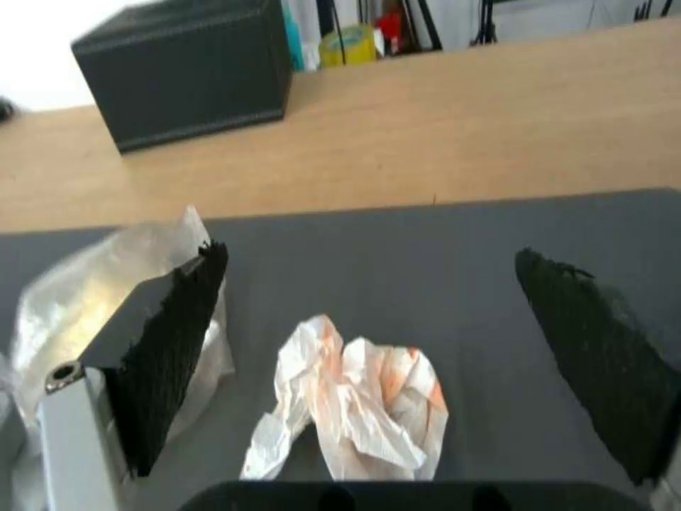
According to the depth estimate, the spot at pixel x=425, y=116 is 13.1 inches from the camera.
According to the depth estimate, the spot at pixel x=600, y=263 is 8.0 inches from the camera.
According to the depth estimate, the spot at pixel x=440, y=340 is 7.3 inches from the camera.
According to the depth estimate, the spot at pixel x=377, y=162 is 11.8 inches from the camera.
